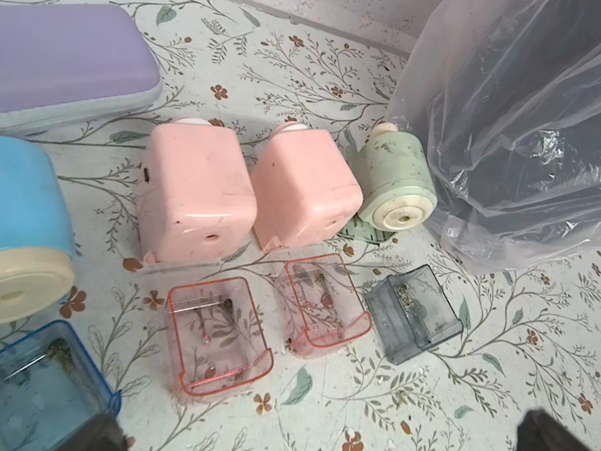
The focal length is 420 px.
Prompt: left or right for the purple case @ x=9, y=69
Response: left

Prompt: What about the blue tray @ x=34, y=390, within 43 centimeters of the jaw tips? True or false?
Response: true

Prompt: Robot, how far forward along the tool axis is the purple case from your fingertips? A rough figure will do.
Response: 19 centimeters

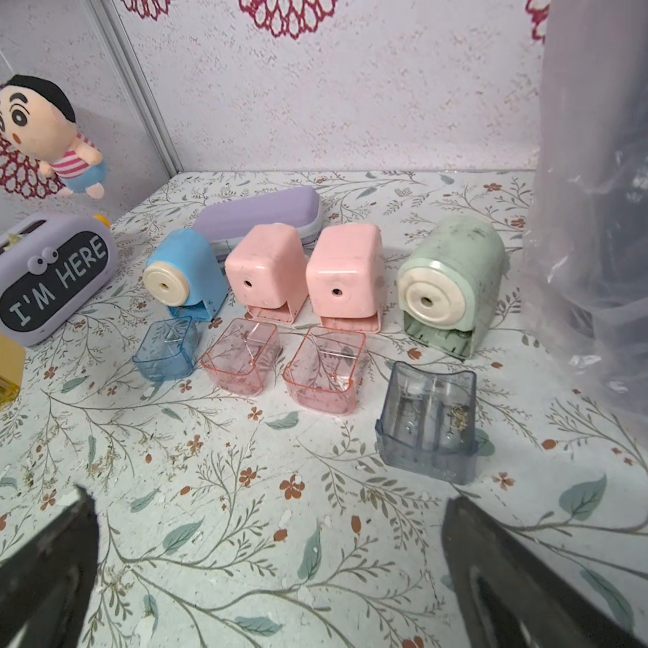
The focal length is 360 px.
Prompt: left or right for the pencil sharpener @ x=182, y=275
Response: left

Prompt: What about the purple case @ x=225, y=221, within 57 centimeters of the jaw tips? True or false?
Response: true

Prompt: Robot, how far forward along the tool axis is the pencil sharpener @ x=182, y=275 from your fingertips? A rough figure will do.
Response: 28 centimeters

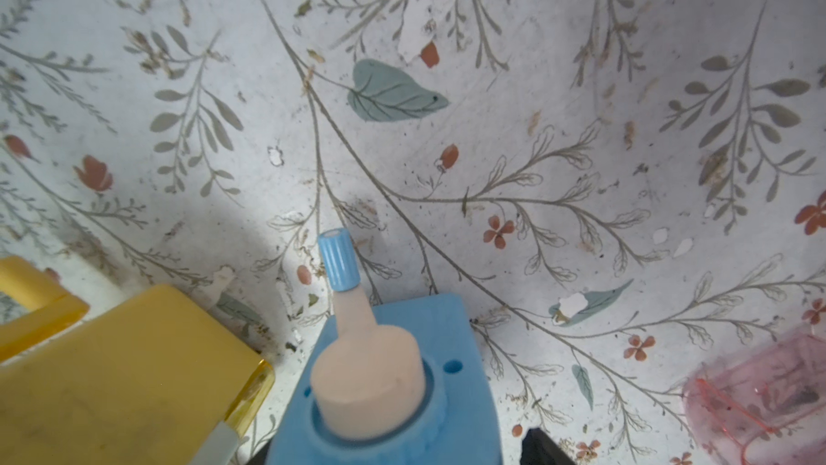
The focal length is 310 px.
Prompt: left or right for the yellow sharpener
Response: left

